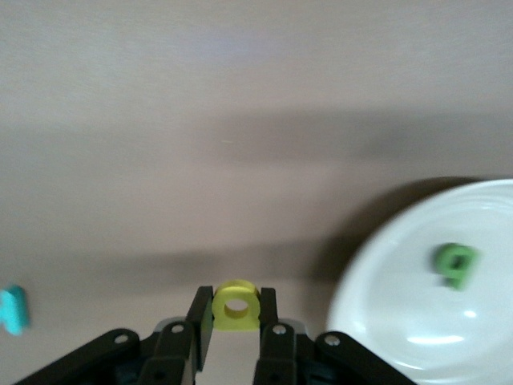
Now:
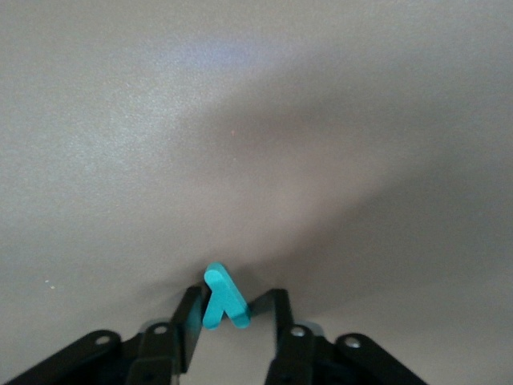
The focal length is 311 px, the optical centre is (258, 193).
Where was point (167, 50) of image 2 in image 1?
[16, 146]
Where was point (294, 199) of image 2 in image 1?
[81, 264]
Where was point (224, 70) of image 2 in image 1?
[53, 173]
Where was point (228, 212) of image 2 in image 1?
[33, 257]
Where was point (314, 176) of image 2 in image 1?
[98, 255]
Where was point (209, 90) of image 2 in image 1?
[39, 181]
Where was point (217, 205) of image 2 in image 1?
[26, 250]
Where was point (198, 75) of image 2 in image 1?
[34, 169]
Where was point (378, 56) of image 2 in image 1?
[156, 203]
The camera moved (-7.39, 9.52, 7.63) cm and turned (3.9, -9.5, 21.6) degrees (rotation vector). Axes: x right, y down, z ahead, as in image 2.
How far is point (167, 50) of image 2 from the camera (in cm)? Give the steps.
Same point in image 1: (16, 146)
Lens distortion: small
Corrected for the turn = (16, 146) rotated by (-3.9, 9.5, -21.6) degrees = (92, 244)
Disparity in y = 244 - 50 = 194 px
Pixels from centre = 244 - 193 = 51 px
Depth = (focal length * move down - pixels from centre * move ahead) / disparity = (311 * 9.52 - 51 * 7.63) / 194 = (2960.72 - 389.13) / 194 = 2571.59 / 194 = 13.3 cm
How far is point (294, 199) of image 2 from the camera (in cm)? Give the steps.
Same point in image 1: (81, 264)
Lens distortion: small
Corrected for the turn = (81, 264) rotated by (-3.9, 9.5, -21.6) degrees = (179, 329)
Disparity in y = 329 - 199 = 130 px
Pixels from centre = 329 - 193 = 136 px
Depth = (focal length * move down - pixels from centre * move ahead) / disparity = (311 * 9.52 - 136 * 7.63) / 130 = (2960.72 - 1037.68) / 130 = 1923.04 / 130 = 14.8 cm
